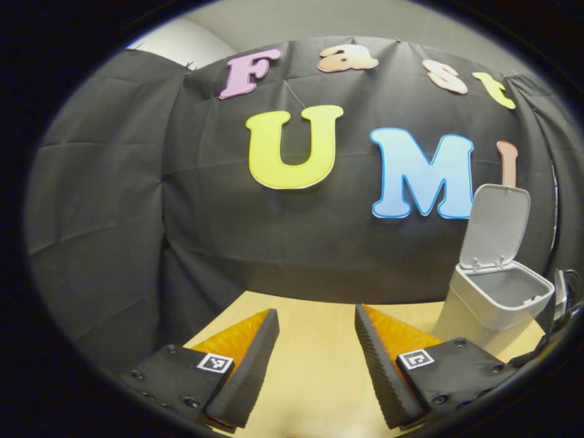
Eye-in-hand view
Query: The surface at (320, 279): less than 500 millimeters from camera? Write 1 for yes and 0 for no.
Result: 0
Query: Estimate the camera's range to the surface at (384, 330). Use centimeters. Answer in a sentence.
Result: Along the camera's viewing axis, the surface at (384, 330) is 9.1 centimeters out.
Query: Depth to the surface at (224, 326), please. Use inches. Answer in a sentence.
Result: The distance from the camera to the surface at (224, 326) is 20.4 inches.
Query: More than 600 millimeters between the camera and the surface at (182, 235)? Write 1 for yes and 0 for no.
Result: 1
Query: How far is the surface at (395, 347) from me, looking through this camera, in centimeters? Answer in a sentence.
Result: The range from the camera to the surface at (395, 347) is 7.1 centimeters.
